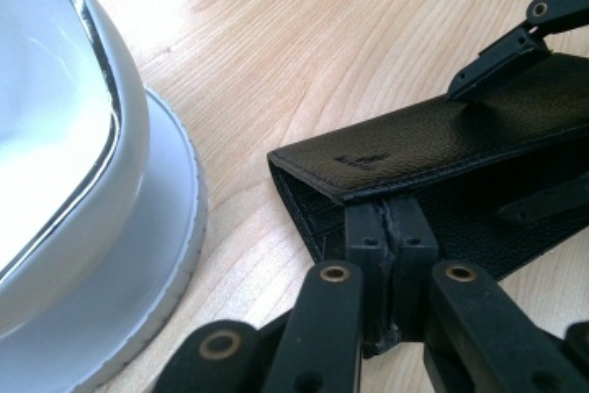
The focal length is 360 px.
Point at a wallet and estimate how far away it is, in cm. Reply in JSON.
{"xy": [488, 154], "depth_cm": 9.9}
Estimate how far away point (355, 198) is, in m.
0.09
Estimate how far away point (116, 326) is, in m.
0.13
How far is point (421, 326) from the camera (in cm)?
7.9
